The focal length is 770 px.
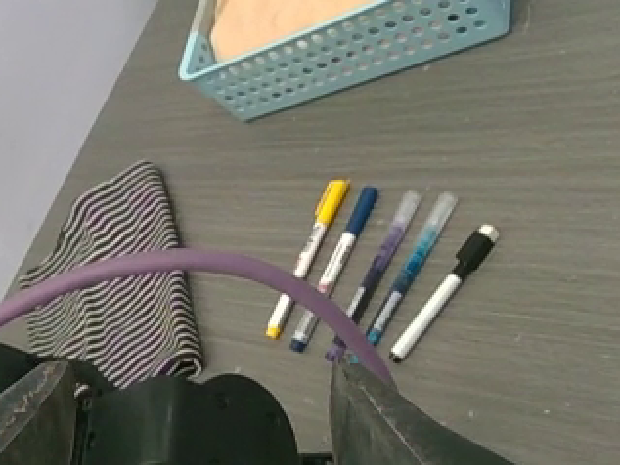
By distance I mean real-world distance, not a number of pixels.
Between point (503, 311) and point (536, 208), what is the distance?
0.076m

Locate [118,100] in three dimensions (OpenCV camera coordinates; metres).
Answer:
(-0.238, -0.164, 0.941)

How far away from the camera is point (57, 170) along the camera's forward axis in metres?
0.973

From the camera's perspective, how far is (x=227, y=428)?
0.290m

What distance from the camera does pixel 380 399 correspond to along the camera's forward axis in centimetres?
11.7

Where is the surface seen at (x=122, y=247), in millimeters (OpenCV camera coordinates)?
(-187, 15, 749)

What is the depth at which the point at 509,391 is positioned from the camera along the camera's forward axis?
472 millimetres

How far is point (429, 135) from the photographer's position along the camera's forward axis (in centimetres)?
61.6

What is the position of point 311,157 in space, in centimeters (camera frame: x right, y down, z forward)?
(0.0, -6.5, 68.1)

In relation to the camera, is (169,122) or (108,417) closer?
(108,417)

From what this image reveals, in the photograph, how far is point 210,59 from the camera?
2.425 feet

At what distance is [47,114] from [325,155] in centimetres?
45.6

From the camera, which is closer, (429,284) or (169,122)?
(429,284)

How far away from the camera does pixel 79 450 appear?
0.289 m

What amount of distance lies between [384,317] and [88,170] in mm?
491

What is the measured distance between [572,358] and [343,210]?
0.225 meters

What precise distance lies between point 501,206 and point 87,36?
0.661m

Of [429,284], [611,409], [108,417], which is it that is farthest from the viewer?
[429,284]

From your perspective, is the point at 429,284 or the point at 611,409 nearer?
the point at 611,409

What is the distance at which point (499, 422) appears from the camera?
18.30 inches

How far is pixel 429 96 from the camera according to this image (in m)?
0.638

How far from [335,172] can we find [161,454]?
41.8 cm

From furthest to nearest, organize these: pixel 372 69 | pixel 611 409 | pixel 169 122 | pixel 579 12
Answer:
1. pixel 169 122
2. pixel 372 69
3. pixel 579 12
4. pixel 611 409
